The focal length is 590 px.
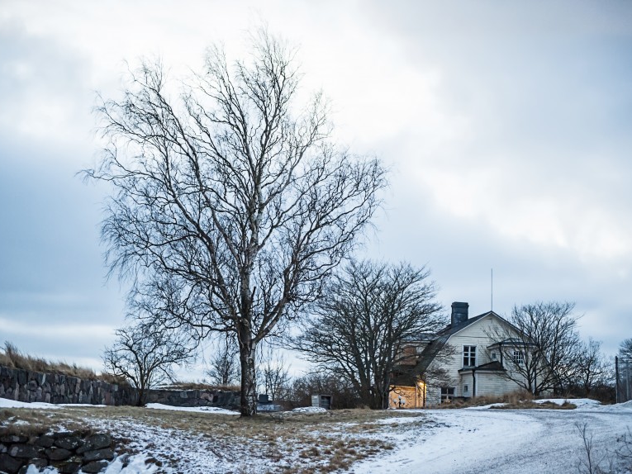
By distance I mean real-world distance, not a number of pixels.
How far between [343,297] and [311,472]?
2296 cm

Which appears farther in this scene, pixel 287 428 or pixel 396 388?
pixel 396 388

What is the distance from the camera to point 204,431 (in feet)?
43.4

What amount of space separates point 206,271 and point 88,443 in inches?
290

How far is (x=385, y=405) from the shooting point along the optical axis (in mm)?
33013

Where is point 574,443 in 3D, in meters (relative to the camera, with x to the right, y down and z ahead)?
(4.98, 3.99, 11.44)

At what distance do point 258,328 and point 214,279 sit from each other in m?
2.11

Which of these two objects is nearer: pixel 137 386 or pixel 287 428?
pixel 287 428

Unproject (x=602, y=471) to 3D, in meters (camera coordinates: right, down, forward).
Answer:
(4.25, 3.48, 8.81)

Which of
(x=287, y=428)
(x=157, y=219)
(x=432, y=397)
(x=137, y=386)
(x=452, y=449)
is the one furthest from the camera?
(x=432, y=397)

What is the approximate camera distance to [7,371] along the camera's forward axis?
14177 mm

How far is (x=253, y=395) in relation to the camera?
1763 centimetres

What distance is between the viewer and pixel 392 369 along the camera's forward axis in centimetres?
3348

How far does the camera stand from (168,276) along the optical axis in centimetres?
1766

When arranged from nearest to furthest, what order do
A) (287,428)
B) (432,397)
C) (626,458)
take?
(626,458) → (287,428) → (432,397)

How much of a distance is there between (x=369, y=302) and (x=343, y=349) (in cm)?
310

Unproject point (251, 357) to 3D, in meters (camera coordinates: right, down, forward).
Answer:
(-1.93, 3.59, 17.71)

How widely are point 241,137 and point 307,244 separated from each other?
4.06m

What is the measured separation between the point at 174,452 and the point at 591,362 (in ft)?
130

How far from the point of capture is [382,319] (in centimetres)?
3370

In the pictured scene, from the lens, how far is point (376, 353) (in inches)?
1337

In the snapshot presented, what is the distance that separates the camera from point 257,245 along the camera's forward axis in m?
18.5
